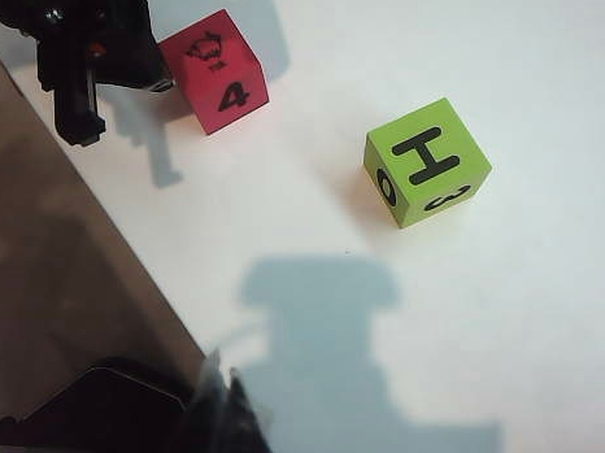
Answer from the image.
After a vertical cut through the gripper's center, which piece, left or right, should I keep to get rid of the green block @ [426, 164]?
left

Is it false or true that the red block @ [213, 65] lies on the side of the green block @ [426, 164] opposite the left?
false

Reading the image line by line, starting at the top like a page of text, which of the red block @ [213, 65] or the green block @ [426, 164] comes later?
the green block

